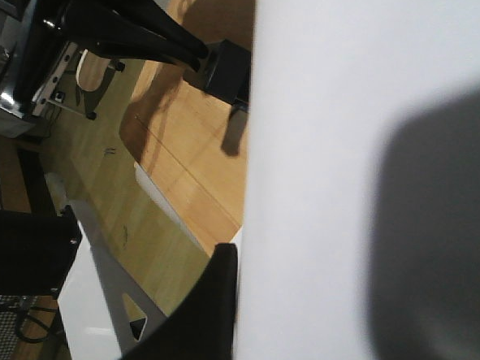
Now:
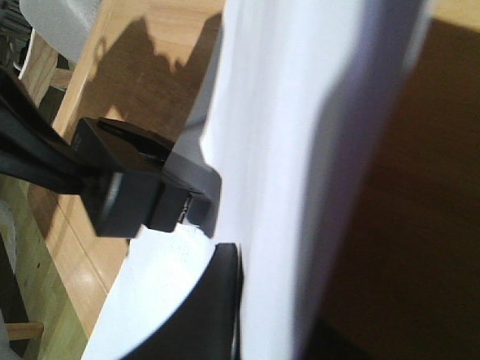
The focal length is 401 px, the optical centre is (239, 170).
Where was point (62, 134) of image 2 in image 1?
[150, 76]
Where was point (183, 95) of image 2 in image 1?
hidden
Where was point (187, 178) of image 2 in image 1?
hidden
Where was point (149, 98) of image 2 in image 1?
[237, 32]
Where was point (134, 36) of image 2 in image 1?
out of view
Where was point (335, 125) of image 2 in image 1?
out of view
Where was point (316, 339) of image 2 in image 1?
on the gripper
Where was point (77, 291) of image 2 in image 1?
[176, 195]
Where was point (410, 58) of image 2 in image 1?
out of view
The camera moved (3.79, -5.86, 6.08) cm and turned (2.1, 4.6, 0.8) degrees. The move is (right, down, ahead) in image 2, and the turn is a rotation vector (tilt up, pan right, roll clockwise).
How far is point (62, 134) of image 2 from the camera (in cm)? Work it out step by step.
In image 1: (150, 76)
Lens distortion: small
Without the rotation = (150, 76) rotated by (-2.1, -4.6, -0.8) degrees = (115, 91)
Shift in x = 115 − 62 = 53 px
Pixels from centre = 115 − 239 = -124 px
Depth = (focal length × move right − pixels from centre × move ahead) ÷ shift = (401 × 3.79 − (-124) × 6.08) ÷ 53 = (1519.79 − (-753.92)) ÷ 53 = 2273.71 ÷ 53 = 42.9 cm
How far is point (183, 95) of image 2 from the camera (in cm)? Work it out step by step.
In image 1: hidden, so can't triangulate
Depth ≈ 28.9 cm
